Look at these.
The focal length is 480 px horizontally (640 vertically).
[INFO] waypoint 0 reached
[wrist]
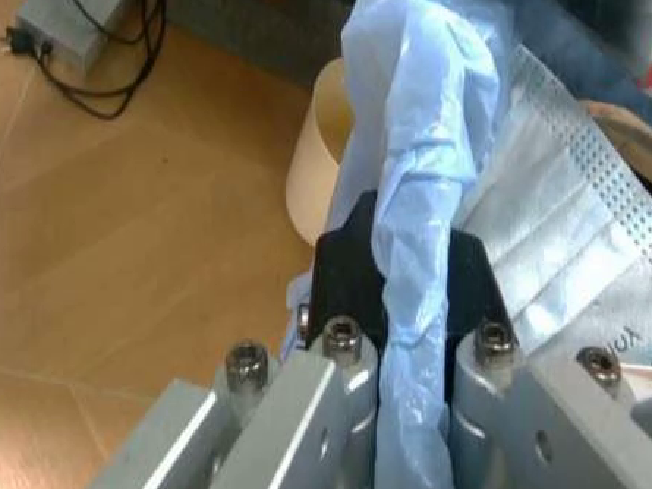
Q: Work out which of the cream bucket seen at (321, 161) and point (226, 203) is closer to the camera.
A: The cream bucket seen at (321, 161)
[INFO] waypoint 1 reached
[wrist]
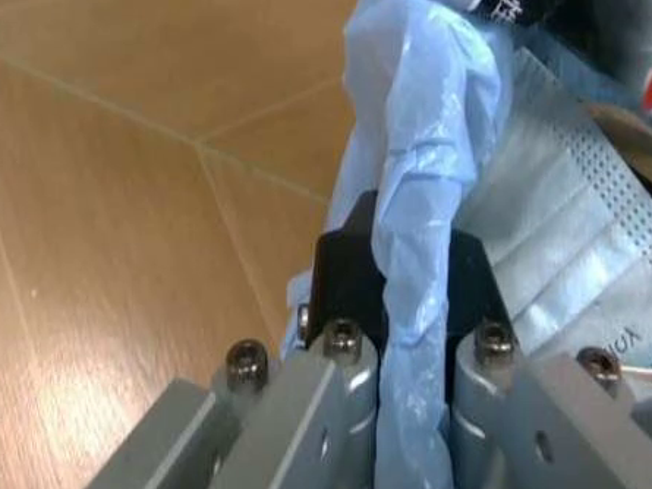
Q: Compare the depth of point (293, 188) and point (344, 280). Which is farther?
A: Point (293, 188)
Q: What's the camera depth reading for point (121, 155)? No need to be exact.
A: 36 cm
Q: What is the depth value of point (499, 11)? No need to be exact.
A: 9 cm
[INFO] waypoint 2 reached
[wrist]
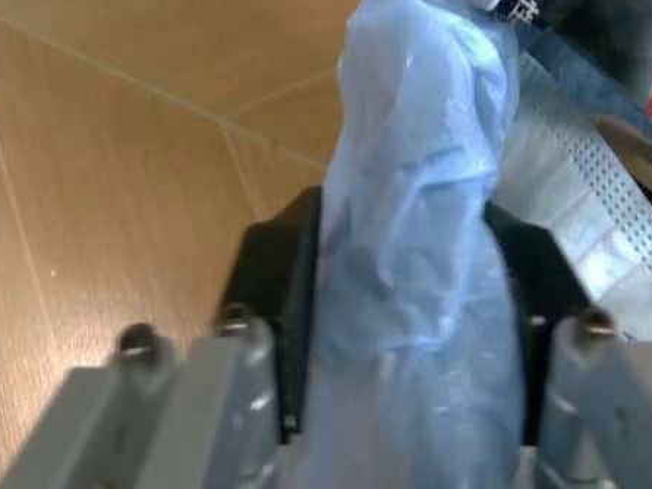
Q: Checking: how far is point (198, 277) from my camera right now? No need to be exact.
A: 32 cm
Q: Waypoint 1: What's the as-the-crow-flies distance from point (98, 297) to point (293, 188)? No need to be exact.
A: 15 cm
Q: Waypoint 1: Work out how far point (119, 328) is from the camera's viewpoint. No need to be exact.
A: 32 cm
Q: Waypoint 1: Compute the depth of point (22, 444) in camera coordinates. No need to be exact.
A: 29 cm
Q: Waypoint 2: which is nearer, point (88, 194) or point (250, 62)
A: Point (88, 194)
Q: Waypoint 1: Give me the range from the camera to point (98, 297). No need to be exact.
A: 32 cm
